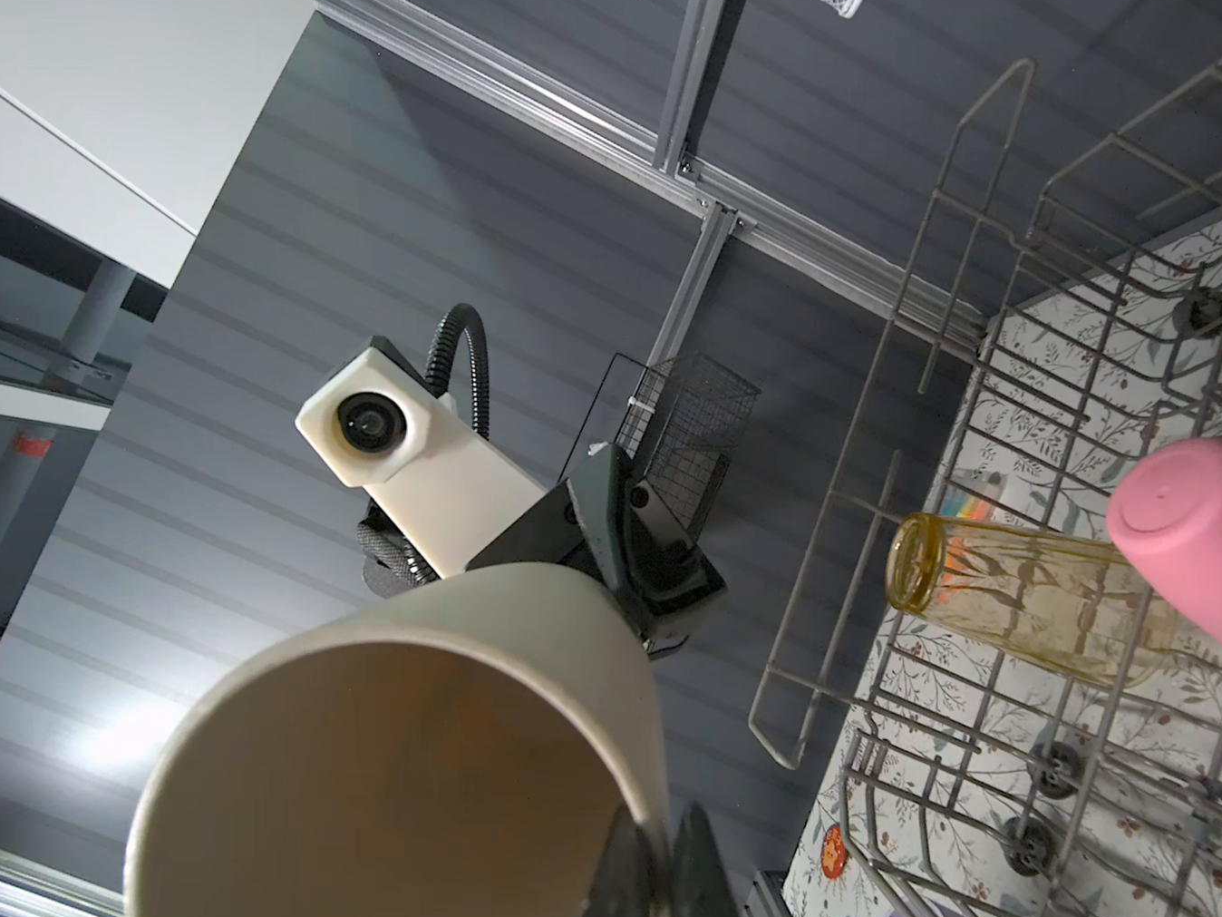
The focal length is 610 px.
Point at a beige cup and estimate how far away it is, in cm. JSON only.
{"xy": [389, 786], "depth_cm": 13.0}
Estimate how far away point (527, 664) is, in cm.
8.1
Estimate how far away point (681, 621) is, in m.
0.18
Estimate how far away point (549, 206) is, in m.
0.79
